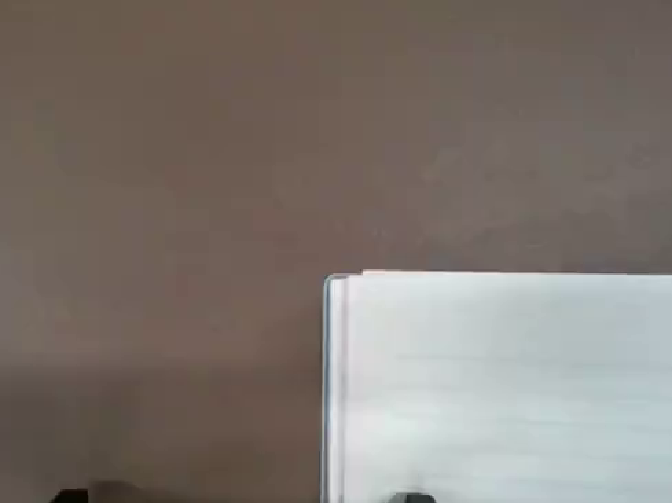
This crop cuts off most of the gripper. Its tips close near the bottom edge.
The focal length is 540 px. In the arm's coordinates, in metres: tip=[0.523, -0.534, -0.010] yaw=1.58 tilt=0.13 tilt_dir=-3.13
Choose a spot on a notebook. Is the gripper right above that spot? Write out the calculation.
Notebook: at (544, 401)
Spot straight below the gripper: (249, 499)
Gap right in the picture: about 0.082 m
Gap up in the picture: about 0.029 m
Picture right, in the arm's axes = (cos(yaw), sin(yaw)) = (cos(1.58), sin(1.58)) = (-0.009, 1.000)
Picture up, in the arm's axes = (-sin(yaw), cos(yaw)) = (-1.000, -0.009)
Move = gap right * picture right + gap up * picture up = 0.082 * (-0.009, 1.000) + 0.029 * (-1.000, -0.009) = (-0.030, 0.082) m
New position = tip + move = (0.523, -0.534) + (-0.030, 0.082) = (0.493, -0.452) m
Distance to move = sqrt((-0.030)^2 + 0.082^2) = 0.087 m
Lined up (within 0.02 m)? 0.087 >= 0.02, so no
